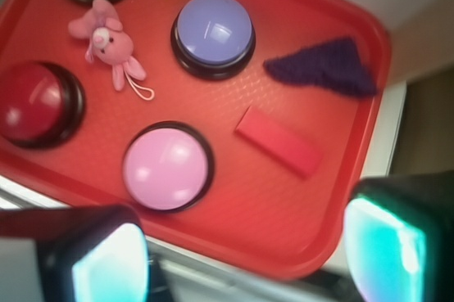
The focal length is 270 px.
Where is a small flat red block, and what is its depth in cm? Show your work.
Location: (279, 141)
Endpoints: (242, 116), (316, 167)
Apparent size = sqrt((316 - 242)^2 + (167 - 116)^2) = 90 px
Physical size: about 9.4 cm
Depth = focal length * physical size / apparent size = 270 * 9.4 / 90 = 28.2 cm
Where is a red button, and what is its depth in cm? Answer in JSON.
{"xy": [33, 102], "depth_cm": 22.4}
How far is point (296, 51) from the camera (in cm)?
30.3
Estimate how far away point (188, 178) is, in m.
0.242
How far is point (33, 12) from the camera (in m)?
0.266
